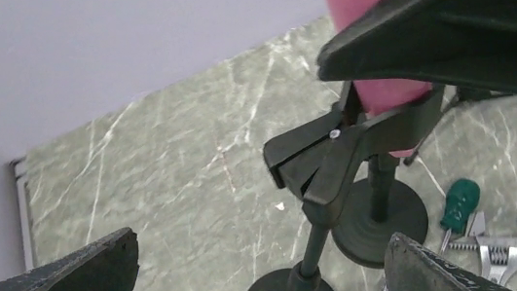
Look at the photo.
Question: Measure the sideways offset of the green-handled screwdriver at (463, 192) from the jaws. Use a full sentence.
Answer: The left/right gap between the gripper fingers and the green-handled screwdriver at (463, 192) measures 20.6 centimetres right.

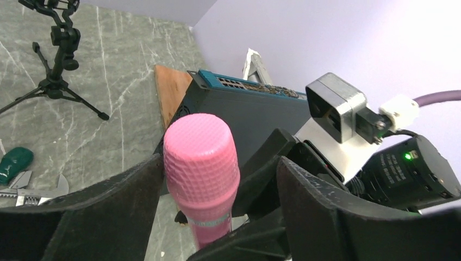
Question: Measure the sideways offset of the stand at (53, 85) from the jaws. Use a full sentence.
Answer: The left/right gap between the gripper fingers and the stand at (53, 85) measures 30.6 centimetres left.

